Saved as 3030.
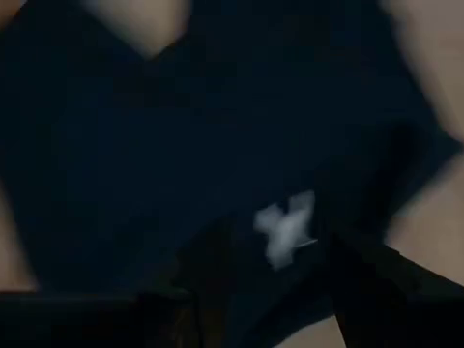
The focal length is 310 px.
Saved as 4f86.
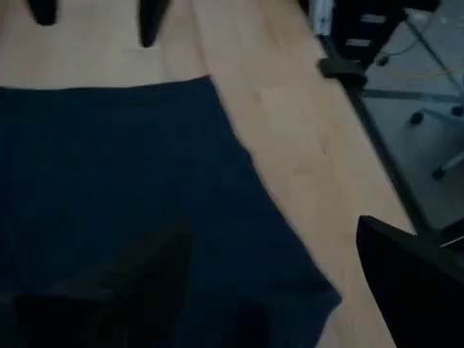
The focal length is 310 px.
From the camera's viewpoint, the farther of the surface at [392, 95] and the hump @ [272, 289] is the surface at [392, 95].
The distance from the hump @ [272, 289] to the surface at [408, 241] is 14 cm.
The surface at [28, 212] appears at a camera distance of 20 cm.
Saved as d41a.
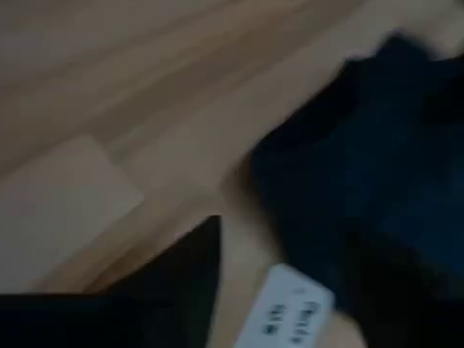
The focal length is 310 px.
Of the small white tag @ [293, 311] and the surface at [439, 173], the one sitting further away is the surface at [439, 173].
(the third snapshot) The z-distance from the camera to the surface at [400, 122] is 19 cm.
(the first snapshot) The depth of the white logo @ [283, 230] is 21 cm.
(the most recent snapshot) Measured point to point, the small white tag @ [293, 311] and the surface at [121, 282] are 12 cm apart.
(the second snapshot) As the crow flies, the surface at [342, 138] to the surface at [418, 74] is 198 cm.
